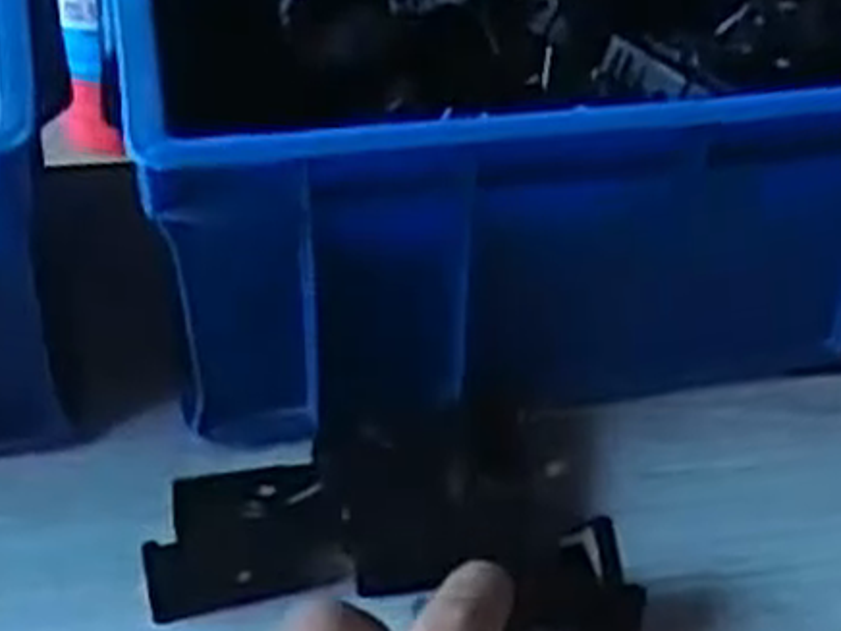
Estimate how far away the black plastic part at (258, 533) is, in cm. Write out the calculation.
Endpoints: (141, 558), (339, 515)
Actual size ≈ 6.4 cm
Size in pixels = √((339 - 141)² + (558 - 515)²) = 203 px
Focal length ≈ 1490 px
Distance = focal length × actual size / size in pixels = 1490 × 6.4 / 203 = 47.0 cm
